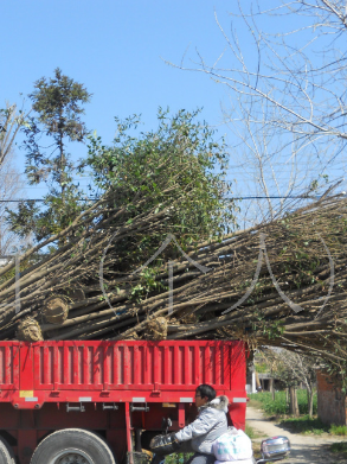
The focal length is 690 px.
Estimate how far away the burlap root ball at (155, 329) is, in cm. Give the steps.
Opposite edges: (157, 316), (157, 340)
Actual span: about 28.6 cm
Span in the image = 340 - 316 = 24 px
Depth = focal length * actual span / span in the image = 690 * 28.6 / 24 = 822.2 cm
